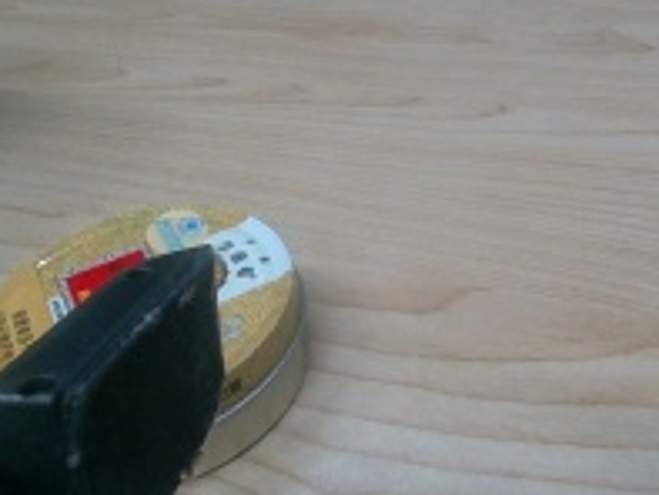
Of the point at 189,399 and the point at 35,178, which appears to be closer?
the point at 189,399

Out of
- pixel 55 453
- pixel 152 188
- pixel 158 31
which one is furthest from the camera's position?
pixel 158 31

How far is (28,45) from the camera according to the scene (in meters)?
0.361

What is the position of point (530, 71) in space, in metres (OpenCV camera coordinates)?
(0.079, -0.069, 0.277)

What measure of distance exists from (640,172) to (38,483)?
0.197m

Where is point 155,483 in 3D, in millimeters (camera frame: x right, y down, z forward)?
(-19, 26, 82)

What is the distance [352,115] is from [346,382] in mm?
128

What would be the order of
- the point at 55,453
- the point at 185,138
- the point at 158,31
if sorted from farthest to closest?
the point at 158,31, the point at 185,138, the point at 55,453

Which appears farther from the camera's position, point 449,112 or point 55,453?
point 449,112

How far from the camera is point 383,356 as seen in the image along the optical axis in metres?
0.172

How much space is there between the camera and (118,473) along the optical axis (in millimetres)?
74

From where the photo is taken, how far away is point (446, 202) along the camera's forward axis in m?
0.218

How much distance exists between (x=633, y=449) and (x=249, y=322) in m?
0.083

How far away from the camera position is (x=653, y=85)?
0.844 feet

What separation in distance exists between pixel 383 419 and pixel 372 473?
13 millimetres

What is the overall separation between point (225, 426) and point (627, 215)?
0.126 m

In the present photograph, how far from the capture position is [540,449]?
14.5 cm

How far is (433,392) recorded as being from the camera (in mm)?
161

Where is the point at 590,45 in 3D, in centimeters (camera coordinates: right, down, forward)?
(10.8, -8.4, 29.0)

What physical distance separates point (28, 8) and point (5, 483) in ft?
1.272

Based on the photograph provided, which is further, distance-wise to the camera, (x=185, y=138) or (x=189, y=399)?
(x=185, y=138)

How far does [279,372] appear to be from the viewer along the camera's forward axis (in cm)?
15.6

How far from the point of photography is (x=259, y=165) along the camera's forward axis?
0.248 m
